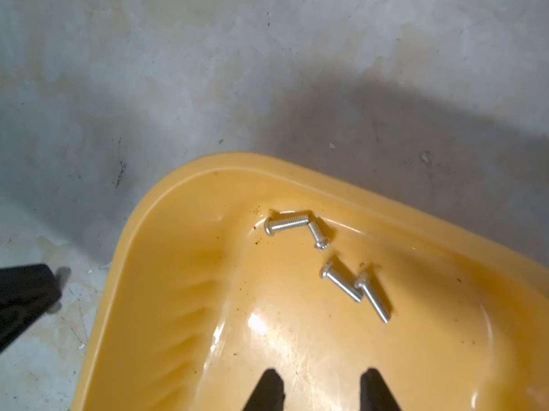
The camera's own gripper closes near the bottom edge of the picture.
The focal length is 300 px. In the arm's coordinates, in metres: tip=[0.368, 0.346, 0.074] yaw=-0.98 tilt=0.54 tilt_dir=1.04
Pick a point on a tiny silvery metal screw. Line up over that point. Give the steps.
Tiny silvery metal screw: pixel (327, 273)
Going straight down, the gripper lands at: (341, 328)
Gap right in the image ≈ -0.007 m
Gap up in the image ≈ 0.027 m
Image right, in the arm's axes = (cos(yaw), sin(yaw)) = (cos(-0.98), sin(-0.98)) = (0.557, -0.830)
Image up, in the arm's axes = (-sin(yaw), cos(yaw)) = (0.830, 0.557)
Move = gap right × image right + gap up × image up = -0.007 × (0.557, -0.830) + 0.027 × (0.830, 0.557) = (0.019, 0.021) m
Target = tip + move = (0.368, 0.346) + (0.019, 0.021) = (0.387, 0.367) m
Distance to move = √(0.019² + 0.021²) = 0.028 m
Lined up before moving (within 0.02 m)? 0.028 ≥ 0.02, so no
